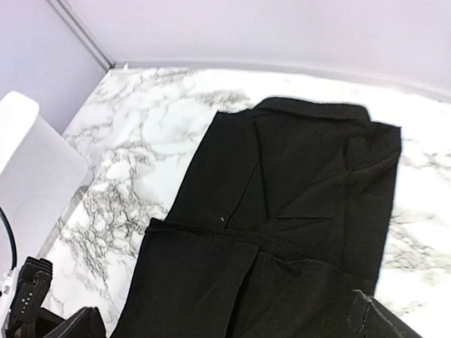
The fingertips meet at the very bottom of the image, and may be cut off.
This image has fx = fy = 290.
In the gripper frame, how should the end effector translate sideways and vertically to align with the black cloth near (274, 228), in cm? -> 6.1 centimetres to the right, 9.4 centimetres down
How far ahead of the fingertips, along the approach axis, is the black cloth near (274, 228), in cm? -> 19.2 centimetres
